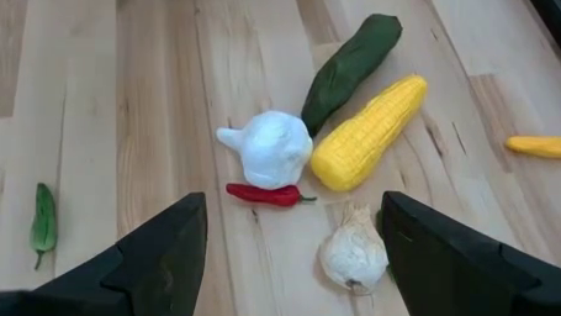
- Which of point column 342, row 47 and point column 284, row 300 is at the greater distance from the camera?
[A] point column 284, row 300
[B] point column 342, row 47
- [B]
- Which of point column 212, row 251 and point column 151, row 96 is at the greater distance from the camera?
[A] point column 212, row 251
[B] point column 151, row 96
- [B]
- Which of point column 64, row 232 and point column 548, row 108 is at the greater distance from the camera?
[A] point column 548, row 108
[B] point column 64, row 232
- [A]
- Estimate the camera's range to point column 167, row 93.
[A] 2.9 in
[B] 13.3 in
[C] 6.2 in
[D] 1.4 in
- [B]
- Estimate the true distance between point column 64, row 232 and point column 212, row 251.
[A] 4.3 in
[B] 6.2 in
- [A]
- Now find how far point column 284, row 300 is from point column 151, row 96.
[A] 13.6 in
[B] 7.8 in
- [B]
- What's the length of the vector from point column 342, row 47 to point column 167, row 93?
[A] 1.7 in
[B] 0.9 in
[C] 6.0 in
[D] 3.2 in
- [C]
